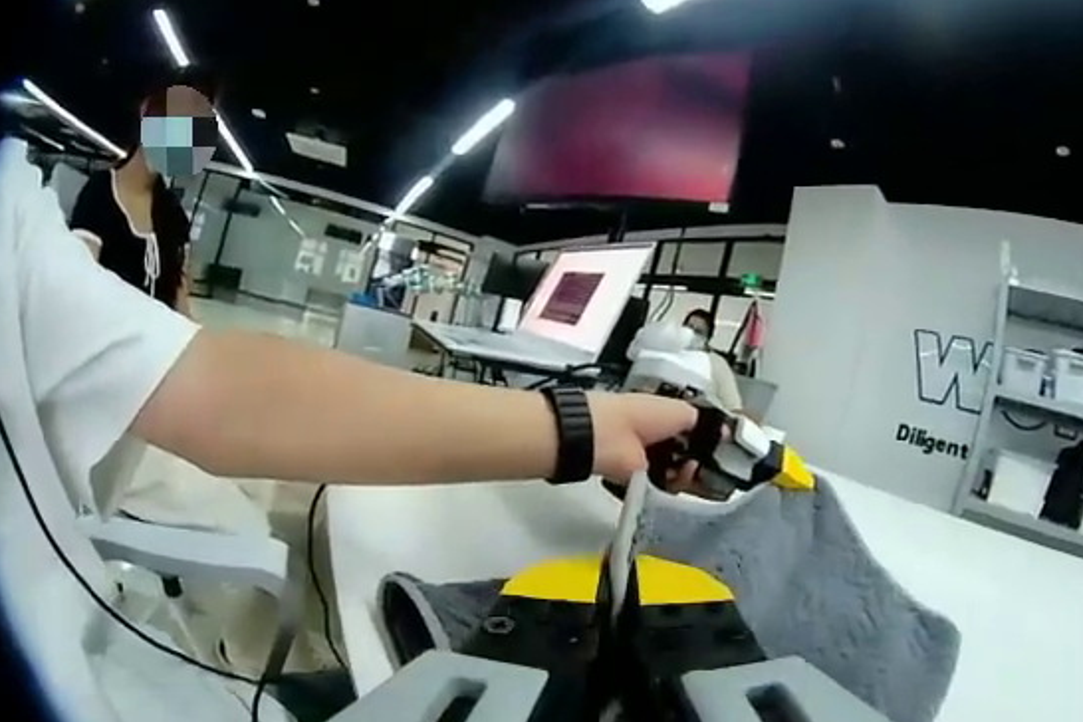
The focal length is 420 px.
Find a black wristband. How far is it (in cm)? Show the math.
Position in the image: (576, 443)
Opposite edges: (567, 388), (573, 481)
Span in the image = sqrt((573 - 567)^2 + (481 - 388)^2) = 93 px
Physical span: about 5.7 cm
Distance from the camera = focal length * physical span / span in the image = 420 * 5.7 / 93 = 25.7 cm
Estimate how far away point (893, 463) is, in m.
2.159
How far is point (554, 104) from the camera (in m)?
0.821
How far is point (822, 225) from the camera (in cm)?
264.8
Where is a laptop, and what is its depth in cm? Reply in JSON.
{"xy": [572, 314], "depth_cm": 79.1}
